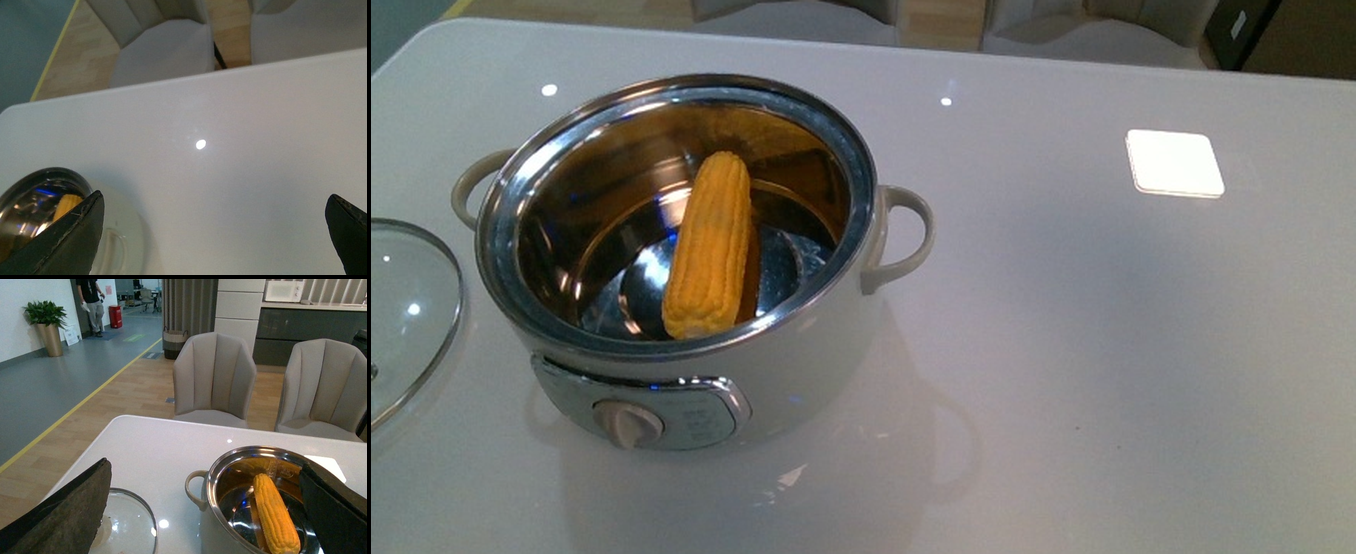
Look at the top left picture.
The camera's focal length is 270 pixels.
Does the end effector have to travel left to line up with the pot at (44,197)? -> yep
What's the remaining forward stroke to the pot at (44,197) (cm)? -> It's 26.3 cm.
